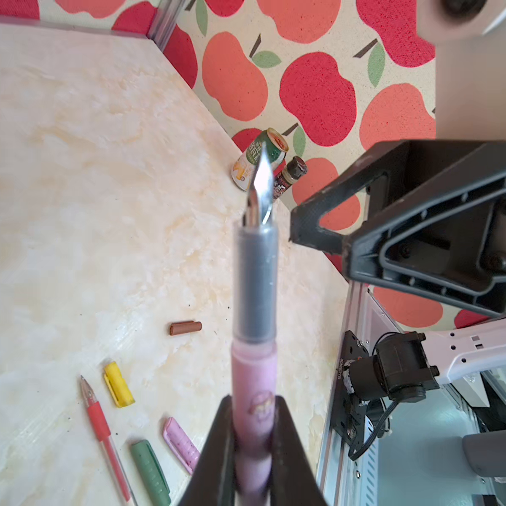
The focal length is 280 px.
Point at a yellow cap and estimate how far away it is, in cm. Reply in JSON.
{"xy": [123, 399], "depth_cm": 26.6}
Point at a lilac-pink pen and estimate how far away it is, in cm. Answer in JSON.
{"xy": [255, 236], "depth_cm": 5.9}
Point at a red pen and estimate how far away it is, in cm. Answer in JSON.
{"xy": [92, 405], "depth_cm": 25.1}
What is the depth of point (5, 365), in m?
0.23
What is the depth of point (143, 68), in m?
0.56
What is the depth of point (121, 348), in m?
0.29
